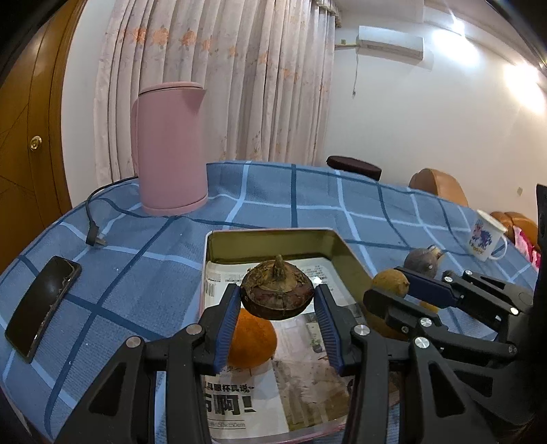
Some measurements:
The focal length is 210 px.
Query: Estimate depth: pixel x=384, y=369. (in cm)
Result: about 5.2 centimeters
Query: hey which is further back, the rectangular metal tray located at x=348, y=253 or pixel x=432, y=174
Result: pixel x=432, y=174
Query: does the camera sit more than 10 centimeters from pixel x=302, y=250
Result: yes
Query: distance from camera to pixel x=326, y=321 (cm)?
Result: about 8.9 centimeters
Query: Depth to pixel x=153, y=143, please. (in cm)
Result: about 26.9 centimeters
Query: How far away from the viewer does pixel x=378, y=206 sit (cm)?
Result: about 42.6 centimeters
